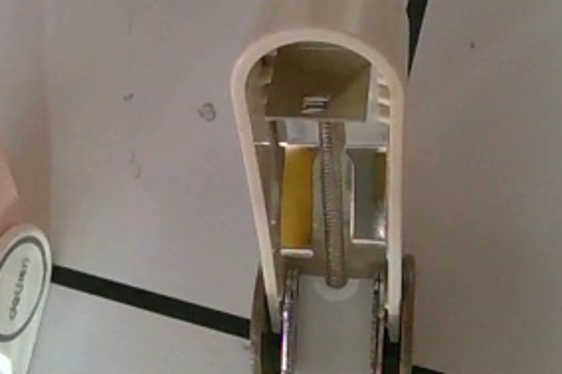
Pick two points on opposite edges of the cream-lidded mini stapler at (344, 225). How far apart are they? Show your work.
Actual size ≈ 2.2 cm
Edges: (256, 227), (402, 225)
Size in the image = √((402 − 256)² + (227 − 225)²) = 146 px
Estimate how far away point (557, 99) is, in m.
0.153
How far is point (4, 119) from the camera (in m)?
0.175
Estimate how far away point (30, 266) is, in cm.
15.5
